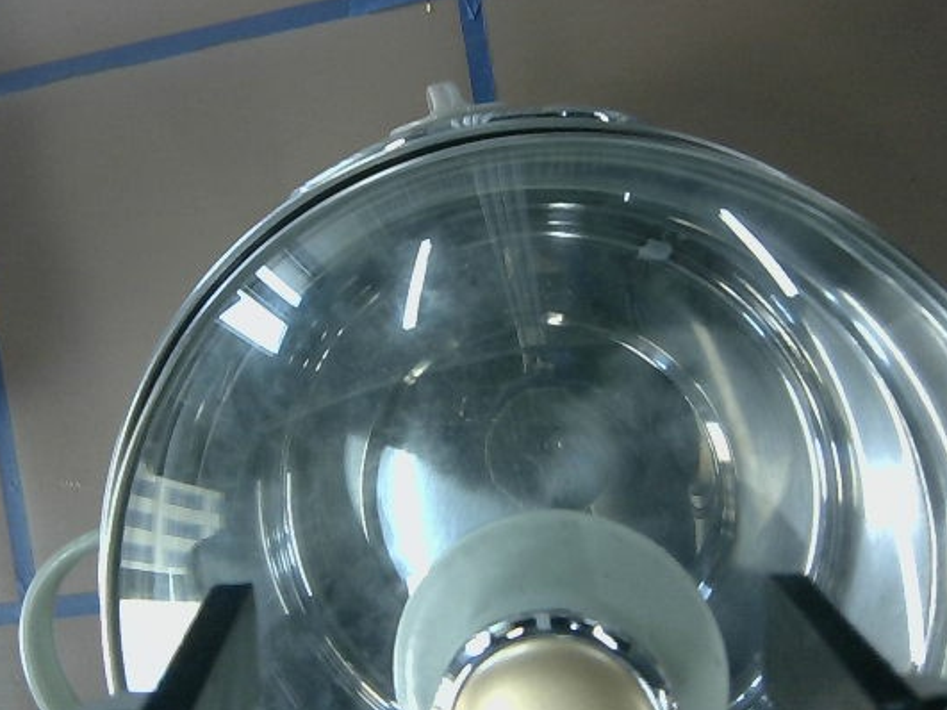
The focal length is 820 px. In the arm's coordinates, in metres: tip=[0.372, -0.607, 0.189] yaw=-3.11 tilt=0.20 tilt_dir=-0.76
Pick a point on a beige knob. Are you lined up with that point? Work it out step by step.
Beige knob: pixel (550, 676)
Going straight down, the gripper lands at: (503, 597)
Offset right in the picture ≈ 0.009 m
Offset up in the picture ≈ -0.007 m
Picture right, in the arm's axes = (cos(yaw), sin(yaw)) = (cos(-3.11), sin(-3.11)) = (-1.000, -0.032)
Picture up, in the arm's axes = (-sin(yaw), cos(yaw)) = (0.032, -1.000)
Move = offset right · picture right + offset up · picture up = 0.009 · (-1.000, -0.032) + (-0.007) · (0.032, -1.000) = (-0.009, 0.007) m
Goal = tip + move = (0.372, -0.607) + (-0.009, 0.007) = (0.363, -0.600) m
Distance to move = √((-0.009)² + 0.007²) = 0.011 m
Lined up (within 0.02 m)? 0.011 < 0.02, so yes
